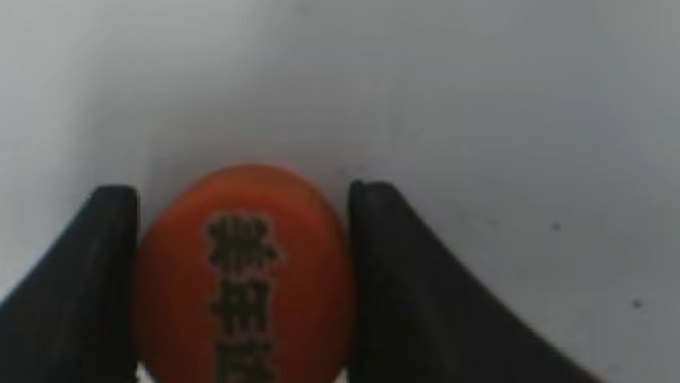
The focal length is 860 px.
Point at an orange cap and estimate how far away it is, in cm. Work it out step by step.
Location: (245, 269)
Opposite edges: (134, 294), (354, 294)
Apparent size = 354 − 134 = 220 px
Physical size ≈ 2.4 cm
Distance = focal length × physical size ÷ apparent size = 860 × 2.4 ÷ 220 = 9.4 cm
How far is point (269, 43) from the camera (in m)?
0.109
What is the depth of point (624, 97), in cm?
10.6
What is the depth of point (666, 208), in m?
0.107
